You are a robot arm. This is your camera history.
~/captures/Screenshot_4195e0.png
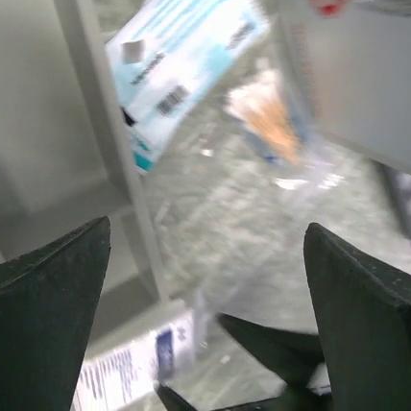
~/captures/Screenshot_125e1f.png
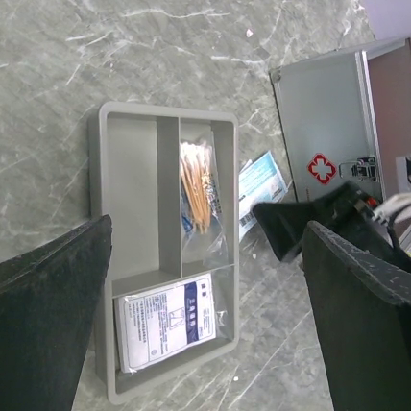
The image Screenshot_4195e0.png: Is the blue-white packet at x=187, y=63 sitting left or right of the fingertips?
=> Left
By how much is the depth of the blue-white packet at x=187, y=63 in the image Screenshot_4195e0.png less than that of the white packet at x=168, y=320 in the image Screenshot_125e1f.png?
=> 11.9 cm
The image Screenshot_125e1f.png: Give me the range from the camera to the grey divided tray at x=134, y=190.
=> About 33.3 cm
